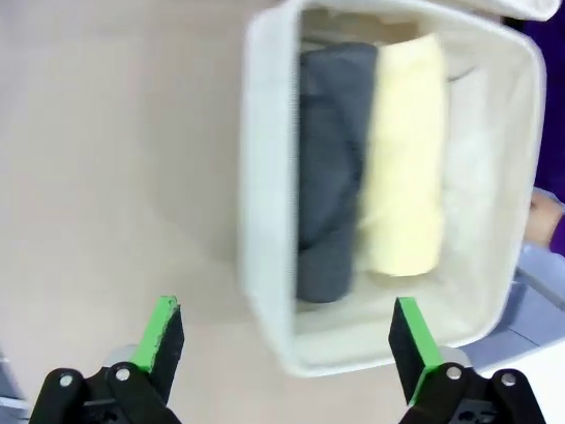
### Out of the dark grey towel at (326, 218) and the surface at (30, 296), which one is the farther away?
the surface at (30, 296)

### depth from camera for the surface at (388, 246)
13.3 inches

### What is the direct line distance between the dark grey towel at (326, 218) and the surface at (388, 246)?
3.5 inches

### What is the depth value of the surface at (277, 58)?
8.4 inches

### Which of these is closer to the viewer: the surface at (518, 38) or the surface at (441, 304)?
the surface at (518, 38)

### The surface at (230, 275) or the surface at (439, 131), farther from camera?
the surface at (230, 275)

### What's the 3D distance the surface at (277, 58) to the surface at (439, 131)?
6.5 inches

